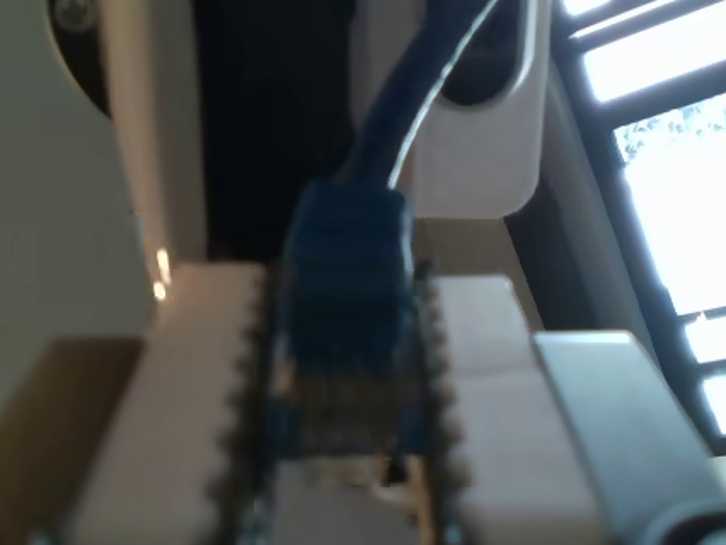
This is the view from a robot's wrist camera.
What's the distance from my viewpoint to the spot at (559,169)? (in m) 2.37 meters
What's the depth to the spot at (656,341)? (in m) 2.53 meters
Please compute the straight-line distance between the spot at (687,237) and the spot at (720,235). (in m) 0.07 meters
